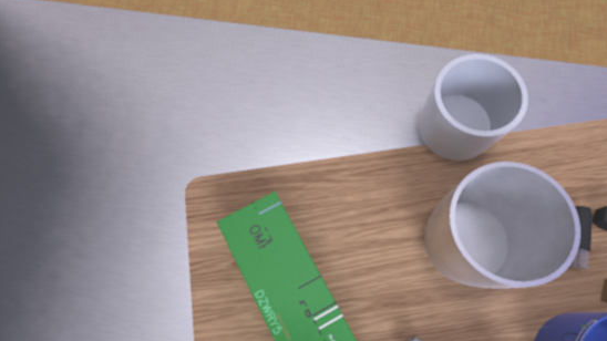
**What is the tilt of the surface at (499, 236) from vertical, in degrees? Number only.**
89

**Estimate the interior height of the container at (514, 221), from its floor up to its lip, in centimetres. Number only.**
8

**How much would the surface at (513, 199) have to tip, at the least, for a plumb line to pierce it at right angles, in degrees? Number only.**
86

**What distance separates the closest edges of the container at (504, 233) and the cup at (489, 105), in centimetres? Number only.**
3

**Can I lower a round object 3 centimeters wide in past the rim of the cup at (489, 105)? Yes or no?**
yes

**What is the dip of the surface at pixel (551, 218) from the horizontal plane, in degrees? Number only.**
89

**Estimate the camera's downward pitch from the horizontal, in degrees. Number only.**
71

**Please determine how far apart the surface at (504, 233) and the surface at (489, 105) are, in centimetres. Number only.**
11

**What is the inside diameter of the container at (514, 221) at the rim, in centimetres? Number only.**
8

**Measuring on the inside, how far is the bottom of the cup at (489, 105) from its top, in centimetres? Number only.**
5

